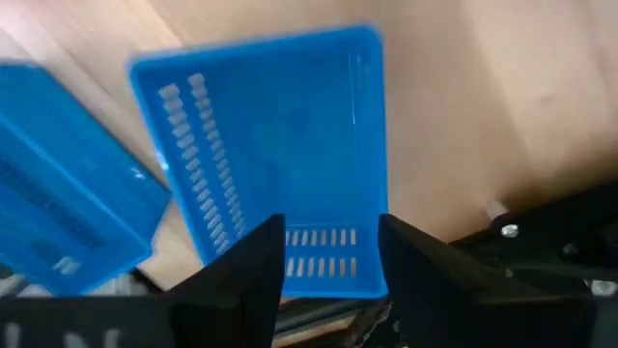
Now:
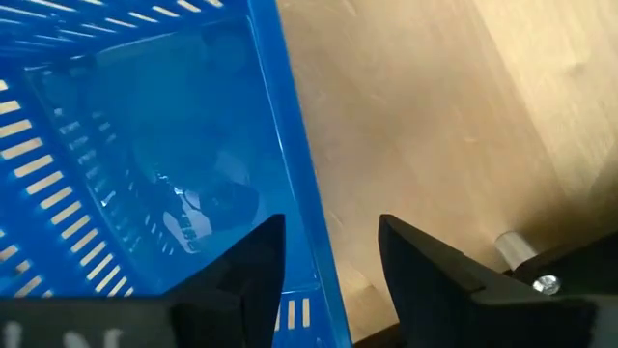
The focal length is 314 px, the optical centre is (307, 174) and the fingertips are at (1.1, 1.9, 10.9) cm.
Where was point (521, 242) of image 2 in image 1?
[500, 205]
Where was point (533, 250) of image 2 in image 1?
[506, 210]
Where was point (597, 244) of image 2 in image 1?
[544, 208]
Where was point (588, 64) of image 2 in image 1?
[554, 97]
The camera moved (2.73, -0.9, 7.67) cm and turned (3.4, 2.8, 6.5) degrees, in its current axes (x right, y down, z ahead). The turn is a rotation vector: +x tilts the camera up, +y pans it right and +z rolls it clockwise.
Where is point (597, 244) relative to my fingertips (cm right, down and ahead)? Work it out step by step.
Match in image 1: (544, 208)
Lens distortion: small
Without the rotation = (544, 208) rotated by (-3.4, -2.8, -6.5) degrees = (525, 200)
Disparity in x = 525 - 597 = -72 px
Pixels from centre = 525 - 307 = 218 px
Depth = (focal length * move right - pixels from centre * move ahead) / disparity = (314 * 2.73 - 218 * 7.67) / (-72) = (857.22 - 1672.06) / (-72) = -814.84 / (-72) = 11.3 cm
Right of the camera = (x - centre x) * depth / focal length = (597 - 307) * 11.3 / 314 = 10.4 cm
Down from the camera = (y - centre y) * depth / focal length = (244 - 174) * 11.3 / 314 = 2.5 cm
Offset = (right, down, depth) - fingertips = (10.4, 2.5, 11.3) - (1.1, 1.9, 10.9) = (9.3, 0.6, 0.4) cm
Is that point where the fingertips would close? no
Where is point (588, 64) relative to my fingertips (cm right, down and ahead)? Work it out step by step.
Match in image 1: (554, 97)
Lens distortion: small
Without the rotation = (554, 97) rotated by (-3.4, -2.8, -6.5) degrees = (518, 94)
Disparity in x = 518 - 588 = -70 px
Pixels from centre = 518 - 307 = 211 px
Depth = (focal length * move right - pixels from centre * move ahead) / disparity = (314 * 2.73 - 211 * 7.67) / (-70) = (857.22 - 1618.37) / (-70) = -761.15 / (-70) = 10.9 cm
Right of the camera ~ 9.9 cm
Down from the camera ~ -3.9 cm
Offset = (right, down, depth) - fingertips = (9.9, -3.9, 10.9) - (1.1, 1.9, 10.9) = (8.8, -5.8, 0.0) cm
Is that point where the fingertips would close? no
